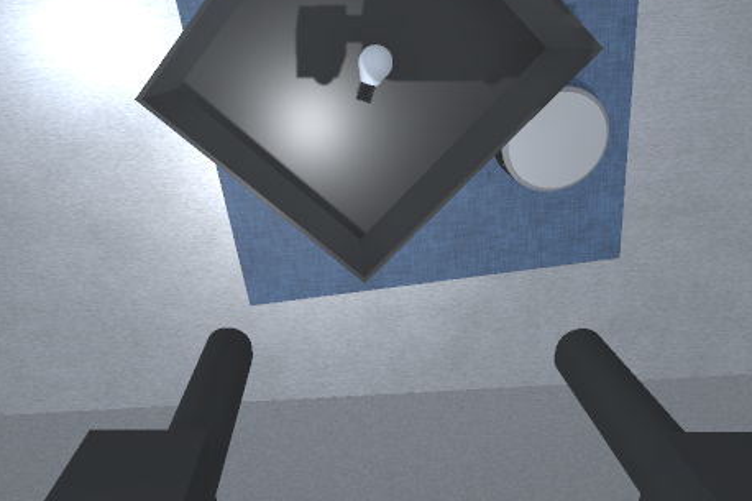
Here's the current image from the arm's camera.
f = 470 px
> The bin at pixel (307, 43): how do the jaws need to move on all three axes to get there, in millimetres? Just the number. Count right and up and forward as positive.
[-43, +80, +297]
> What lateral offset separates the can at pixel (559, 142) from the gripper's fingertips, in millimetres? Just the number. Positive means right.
+157
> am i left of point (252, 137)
No.
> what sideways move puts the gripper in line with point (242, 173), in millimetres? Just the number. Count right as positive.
-90
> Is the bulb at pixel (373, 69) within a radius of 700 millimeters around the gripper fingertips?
Yes.
